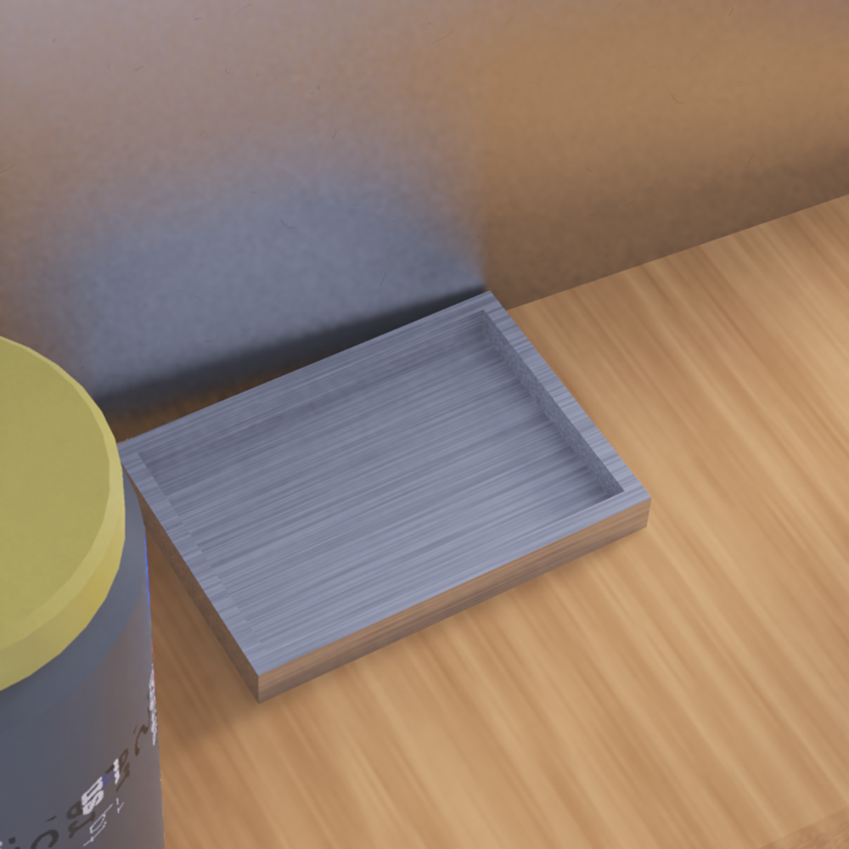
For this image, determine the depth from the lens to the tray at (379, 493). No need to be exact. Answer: 627 mm
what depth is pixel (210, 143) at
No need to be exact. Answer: 577 mm
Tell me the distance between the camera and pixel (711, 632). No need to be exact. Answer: 610 mm
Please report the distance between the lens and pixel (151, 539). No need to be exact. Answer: 620 mm
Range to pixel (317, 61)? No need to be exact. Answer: 573 mm
